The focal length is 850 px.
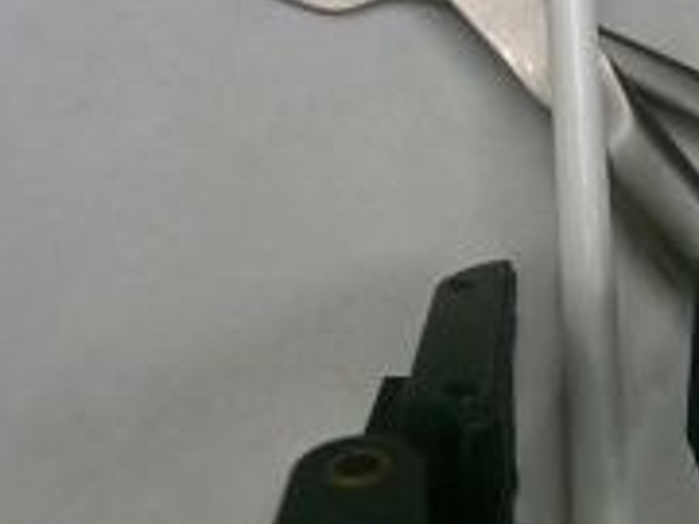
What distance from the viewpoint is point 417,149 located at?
4.64 inches

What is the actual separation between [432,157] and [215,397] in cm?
4.3

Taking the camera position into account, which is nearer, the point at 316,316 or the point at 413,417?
the point at 413,417

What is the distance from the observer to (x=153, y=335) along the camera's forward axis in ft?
0.380

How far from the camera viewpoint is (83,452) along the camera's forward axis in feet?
0.376

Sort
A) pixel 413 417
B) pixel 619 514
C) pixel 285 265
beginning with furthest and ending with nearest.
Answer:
pixel 285 265
pixel 619 514
pixel 413 417

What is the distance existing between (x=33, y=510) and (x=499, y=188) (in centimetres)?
7.2

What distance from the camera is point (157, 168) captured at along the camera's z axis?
118 mm

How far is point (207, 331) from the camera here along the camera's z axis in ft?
0.380

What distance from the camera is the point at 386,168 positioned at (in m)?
0.118

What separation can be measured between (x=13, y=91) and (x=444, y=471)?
0.082 meters

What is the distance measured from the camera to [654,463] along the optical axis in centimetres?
11.2

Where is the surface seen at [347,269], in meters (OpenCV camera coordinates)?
(0.000, 0.001, 0.116)

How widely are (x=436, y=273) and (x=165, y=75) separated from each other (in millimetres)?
44

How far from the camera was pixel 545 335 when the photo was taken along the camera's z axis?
11.4 cm

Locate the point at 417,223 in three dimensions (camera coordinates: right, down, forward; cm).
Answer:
(1.0, -0.5, 11.7)

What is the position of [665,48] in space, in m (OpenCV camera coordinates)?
(0.047, -0.032, 0.119)

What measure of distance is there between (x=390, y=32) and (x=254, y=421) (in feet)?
0.183

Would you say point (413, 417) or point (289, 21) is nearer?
point (413, 417)

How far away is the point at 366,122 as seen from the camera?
0.118m

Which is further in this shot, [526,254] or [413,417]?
[526,254]

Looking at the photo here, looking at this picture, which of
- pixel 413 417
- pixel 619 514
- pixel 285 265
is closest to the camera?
pixel 413 417
